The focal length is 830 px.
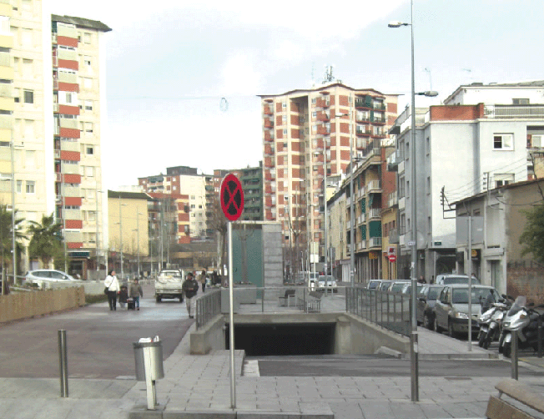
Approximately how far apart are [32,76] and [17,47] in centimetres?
286

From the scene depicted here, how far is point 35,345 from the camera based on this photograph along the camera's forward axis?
20.4 m

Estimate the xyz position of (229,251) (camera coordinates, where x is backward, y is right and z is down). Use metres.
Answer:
(-10.35, -0.52, 0.52)

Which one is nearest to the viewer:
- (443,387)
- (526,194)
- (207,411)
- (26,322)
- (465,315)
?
(207,411)

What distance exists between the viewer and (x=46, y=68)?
78.8 metres

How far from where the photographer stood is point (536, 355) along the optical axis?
18.9 metres

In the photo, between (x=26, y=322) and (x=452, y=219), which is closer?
(x=26, y=322)

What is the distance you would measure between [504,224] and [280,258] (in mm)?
13978

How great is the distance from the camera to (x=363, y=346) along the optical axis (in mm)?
25615

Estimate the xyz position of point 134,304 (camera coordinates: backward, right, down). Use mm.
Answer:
(-39340, -6479, 4470)

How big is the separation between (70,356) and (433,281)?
3577 cm

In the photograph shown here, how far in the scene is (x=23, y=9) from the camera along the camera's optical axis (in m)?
77.2

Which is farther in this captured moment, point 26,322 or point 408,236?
point 408,236

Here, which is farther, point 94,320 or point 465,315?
point 94,320

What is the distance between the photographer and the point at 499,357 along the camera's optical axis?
18541mm

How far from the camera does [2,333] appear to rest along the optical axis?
24.4 meters

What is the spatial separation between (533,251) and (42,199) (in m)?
53.4

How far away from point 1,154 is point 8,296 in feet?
153

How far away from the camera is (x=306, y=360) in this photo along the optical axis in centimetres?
1863

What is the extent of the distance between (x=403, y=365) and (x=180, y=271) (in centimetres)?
3771

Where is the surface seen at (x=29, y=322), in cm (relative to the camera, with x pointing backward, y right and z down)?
(-2983, -868, 405)

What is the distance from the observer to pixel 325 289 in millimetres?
33622

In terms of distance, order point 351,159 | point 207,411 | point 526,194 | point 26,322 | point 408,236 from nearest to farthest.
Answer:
point 207,411
point 26,322
point 526,194
point 351,159
point 408,236
